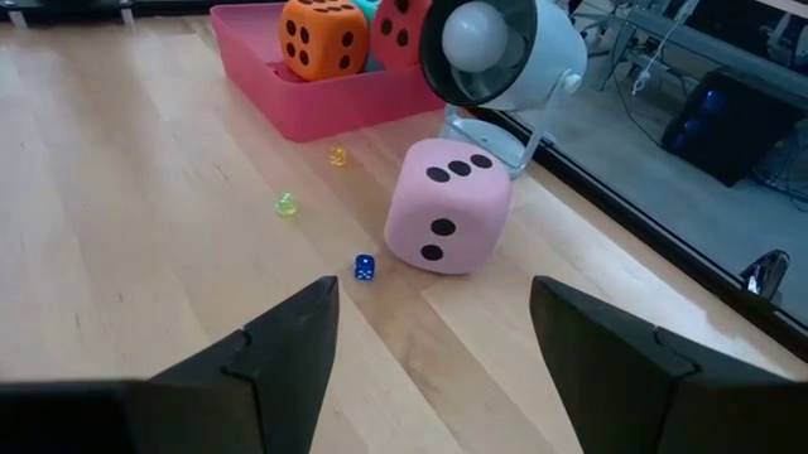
[request] How far do I shift left or right to line up with the pink tray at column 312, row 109?
[reply] Left by 9.7 cm
[request] How far do I shift left or right to line up with the orange die at column 323, row 38?
[reply] Left by 10.0 cm
[request] How far do I shift left or right to line up with the pink die at column 450, row 206?
[reply] Right by 2.1 cm
[request] How far do I shift left or right to line up with the red die at column 399, row 37?
[reply] Left by 1.5 cm
[request] How far forward is the red die at column 399, row 37, measured from the fingertips along where the gripper points?
[reply] About 40.7 cm
[request] camera to the orange die at column 323, row 38 distance pls
[reply] About 45.9 cm
[request] Would the pink tray remain out ahead of the end effector after it moves 70 cm forward? Answer yes or no.
[reply] No
[request] Project the fingertip-to-pink die at column 450, row 206 vector onto the approach axis: how long is it?
[reply] About 16.6 cm
